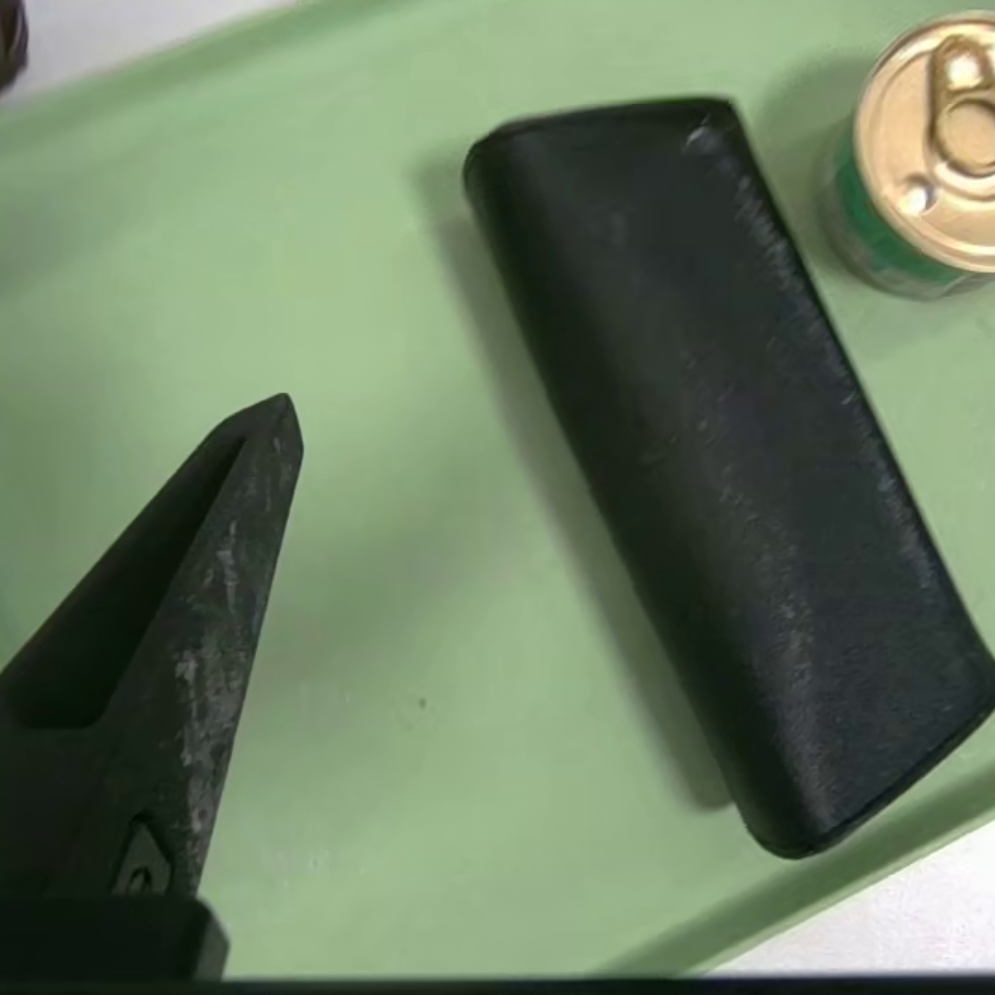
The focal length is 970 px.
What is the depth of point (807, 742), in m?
0.214
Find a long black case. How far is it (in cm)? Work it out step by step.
Pixel: (724, 455)
Edge pixels: (571, 113), (895, 797)
Size in the image = sqrt((895 - 571)^2 + (797 - 113)^2) = 757 px
True size ≈ 17.4 cm
Distance = focal length * true size / size in the image = 970 * 17.4 / 757 = 22.3 cm
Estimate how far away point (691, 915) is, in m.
0.245
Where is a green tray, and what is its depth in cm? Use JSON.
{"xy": [342, 753], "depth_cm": 24.3}
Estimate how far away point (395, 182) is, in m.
0.261
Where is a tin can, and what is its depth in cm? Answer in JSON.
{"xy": [974, 152], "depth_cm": 23.9}
